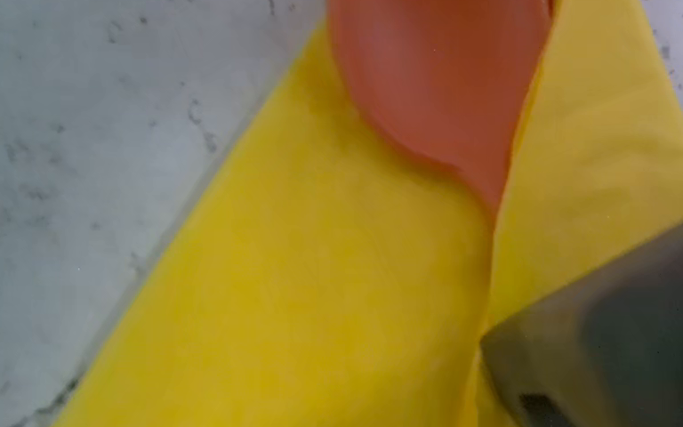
Quick one: depth of the spot at pixel (478,20)? 10.9 cm
How far apart are the spot at pixel (229,311) and the spot at pixel (528,153) in real space, point to point? 5.7 cm
Find the distance between the spot at pixel (349,385) and the camera. 9.7 cm
the depth at the spot at pixel (120,221)? 10.3 cm
Range to the spot at pixel (229,311)? 9.9 cm
Find the distance between the spot at pixel (412,237) and the camera. 10.7 cm
